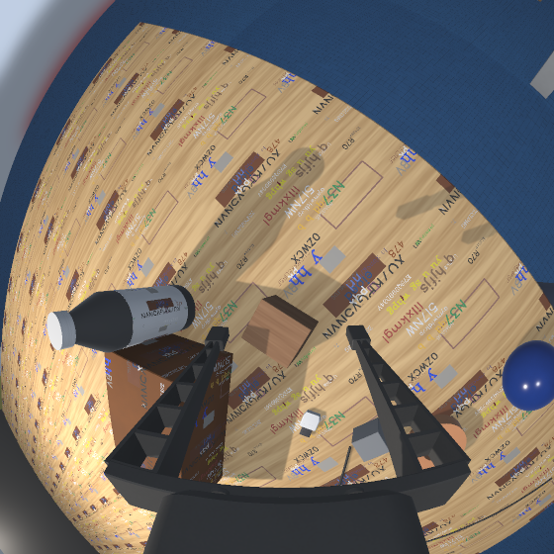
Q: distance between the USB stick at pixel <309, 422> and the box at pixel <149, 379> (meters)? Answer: 0.17 meters
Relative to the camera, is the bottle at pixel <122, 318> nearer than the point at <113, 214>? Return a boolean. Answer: True
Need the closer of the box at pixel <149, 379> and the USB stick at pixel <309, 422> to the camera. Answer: The box
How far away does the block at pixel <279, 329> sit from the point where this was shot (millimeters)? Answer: 231 millimeters
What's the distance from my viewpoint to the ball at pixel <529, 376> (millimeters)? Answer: 144 millimeters
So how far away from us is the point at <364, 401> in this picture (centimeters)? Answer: 25 centimeters
